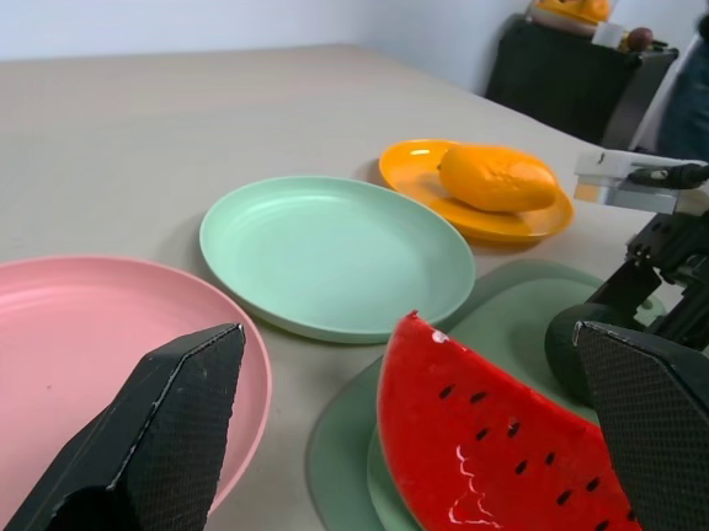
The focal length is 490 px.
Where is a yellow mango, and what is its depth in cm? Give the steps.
Pixel: (496, 178)
Edges: (439, 175), (557, 183)
Size in pixels = √((557 − 439)² + (183 − 175)²) = 118 px
Physical size ≈ 10.6 cm
Distance = focal length × physical size ÷ size in pixels = 490 × 10.6 ÷ 118 = 44.0 cm
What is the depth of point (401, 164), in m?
0.490
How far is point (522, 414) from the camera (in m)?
0.176
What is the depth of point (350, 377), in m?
0.264
